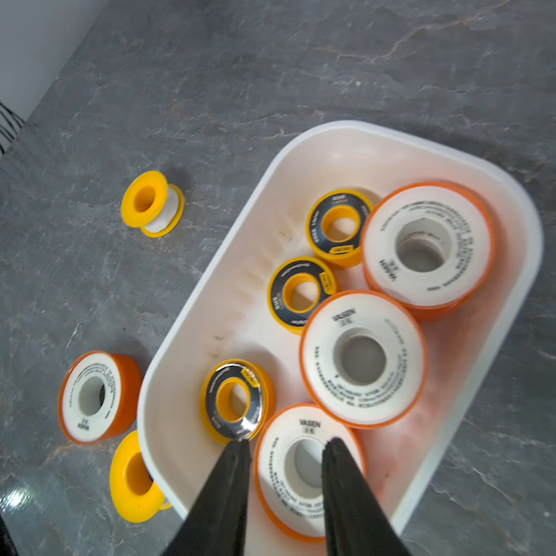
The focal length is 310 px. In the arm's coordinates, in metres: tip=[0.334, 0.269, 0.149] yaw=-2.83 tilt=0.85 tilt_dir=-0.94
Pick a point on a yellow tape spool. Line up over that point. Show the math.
Yellow tape spool: at (230, 423)
Spot straight below the gripper: (337, 426)
Offset right in the picture ≈ -0.083 m
Offset up in the picture ≈ -0.003 m
Picture right, in the arm's axes = (cos(yaw), sin(yaw)) = (cos(-2.83), sin(-2.83)) = (-0.952, -0.307)
Picture up, in the arm's axes = (-sin(yaw), cos(yaw)) = (0.307, -0.952)
Move = offset right * picture right + offset up * picture up = -0.083 * (-0.952, -0.307) + (-0.003) * (0.307, -0.952) = (0.078, 0.028) m
Target = tip + move = (0.334, 0.269) + (0.078, 0.028) = (0.412, 0.297) m
Distance to move = sqrt(0.078^2 + 0.028^2) = 0.083 m
Lined up to begin with (within 0.02 m)? 0.083 >= 0.02, so no
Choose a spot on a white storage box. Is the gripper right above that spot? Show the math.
White storage box: at (344, 155)
Spot straight below the gripper: (337, 426)
Offset right in the picture ≈ 0.014 m
Offset up in the picture ≈ 0.164 m
Picture right, in the arm's axes = (cos(yaw), sin(yaw)) = (cos(-2.83), sin(-2.83)) = (-0.952, -0.307)
Picture up, in the arm's axes = (-sin(yaw), cos(yaw)) = (0.307, -0.952)
Move = offset right * picture right + offset up * picture up = 0.014 * (-0.952, -0.307) + 0.164 * (0.307, -0.952) = (0.037, -0.160) m
Target = tip + move = (0.334, 0.269) + (0.037, -0.160) = (0.371, 0.109) m
Distance to move = sqrt(0.037^2 + (-0.160)^2) = 0.164 m
Lined up (within 0.02 m)? 0.164 >= 0.02, so no
